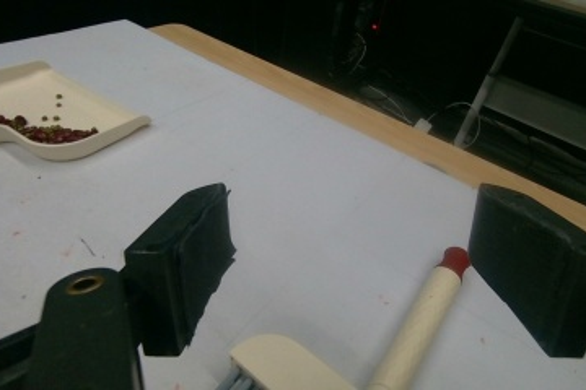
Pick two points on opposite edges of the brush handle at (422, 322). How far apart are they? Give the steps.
Actual size ≈ 2.0 cm
Edges: (408, 315), (436, 329)
Size in pixels = √((436 − 408)² + (329 − 315)²) = 31 px
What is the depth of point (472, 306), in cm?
26.9
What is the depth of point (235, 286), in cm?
25.3
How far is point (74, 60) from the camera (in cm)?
45.7
